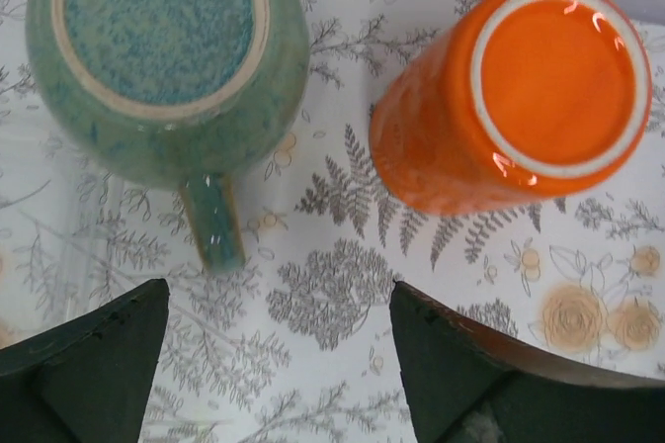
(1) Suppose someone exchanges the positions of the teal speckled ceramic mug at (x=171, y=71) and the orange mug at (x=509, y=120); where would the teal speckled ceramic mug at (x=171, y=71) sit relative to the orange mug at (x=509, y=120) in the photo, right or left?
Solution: right
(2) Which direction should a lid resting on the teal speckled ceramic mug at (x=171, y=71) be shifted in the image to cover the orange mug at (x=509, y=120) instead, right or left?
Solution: right
